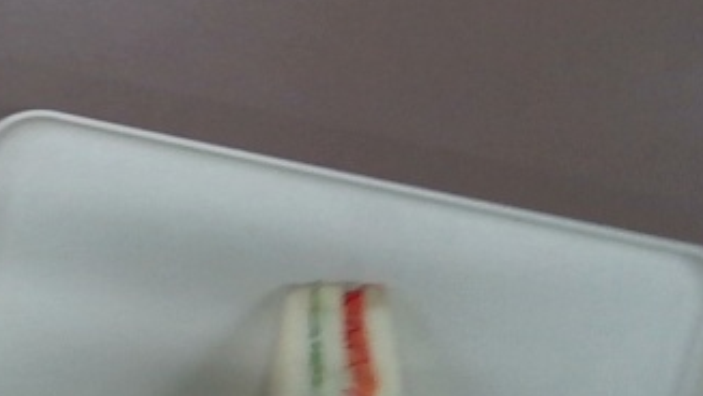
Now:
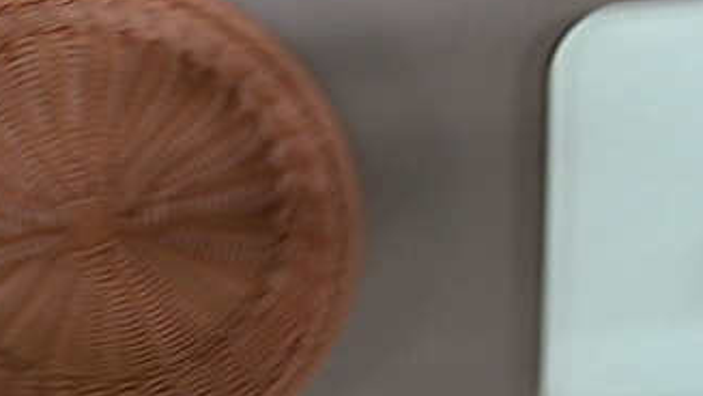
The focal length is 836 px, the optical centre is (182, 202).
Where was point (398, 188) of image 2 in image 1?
out of view
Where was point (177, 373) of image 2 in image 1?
out of view
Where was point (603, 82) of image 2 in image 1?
[36, 197]
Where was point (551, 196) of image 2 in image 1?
out of view
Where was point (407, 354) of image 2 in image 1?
out of view
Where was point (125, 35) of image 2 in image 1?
out of view
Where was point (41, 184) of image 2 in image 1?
out of view
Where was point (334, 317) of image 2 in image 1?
out of view
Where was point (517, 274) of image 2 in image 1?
out of view
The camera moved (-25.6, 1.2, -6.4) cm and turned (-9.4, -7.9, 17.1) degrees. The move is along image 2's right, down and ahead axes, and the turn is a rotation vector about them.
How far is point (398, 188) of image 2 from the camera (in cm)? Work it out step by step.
Match in image 1: out of view, so can't triangulate
Estimated depth ≈ 48.7 cm
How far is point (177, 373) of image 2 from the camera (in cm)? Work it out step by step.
Match in image 1: out of view, so can't triangulate
Estimated depth ≈ 51.2 cm
